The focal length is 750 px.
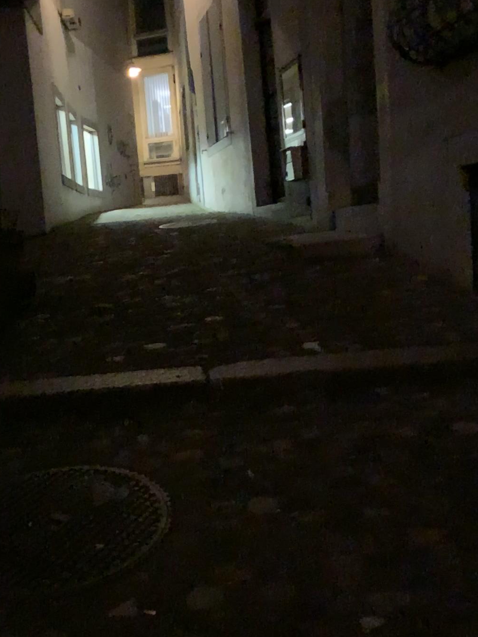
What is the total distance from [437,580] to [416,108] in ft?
11.2

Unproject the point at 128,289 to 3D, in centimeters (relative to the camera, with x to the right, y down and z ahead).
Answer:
(-69, -18, 467)

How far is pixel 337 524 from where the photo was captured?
2230mm

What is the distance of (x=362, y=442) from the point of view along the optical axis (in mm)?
2717

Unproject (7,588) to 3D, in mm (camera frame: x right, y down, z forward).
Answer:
(-605, 705, 1958)

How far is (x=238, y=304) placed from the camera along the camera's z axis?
4.35 m

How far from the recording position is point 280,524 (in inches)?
87.7

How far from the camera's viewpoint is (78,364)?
3.44 m

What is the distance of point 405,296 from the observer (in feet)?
14.1

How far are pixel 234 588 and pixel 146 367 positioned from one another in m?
1.58

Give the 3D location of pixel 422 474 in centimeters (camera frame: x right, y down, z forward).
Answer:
(60, 51, 250)

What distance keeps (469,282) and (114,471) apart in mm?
2781

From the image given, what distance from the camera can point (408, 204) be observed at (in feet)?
16.2

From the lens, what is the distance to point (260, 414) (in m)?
2.96

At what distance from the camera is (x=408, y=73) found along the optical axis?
15.5 feet

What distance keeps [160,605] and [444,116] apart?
11.4 ft
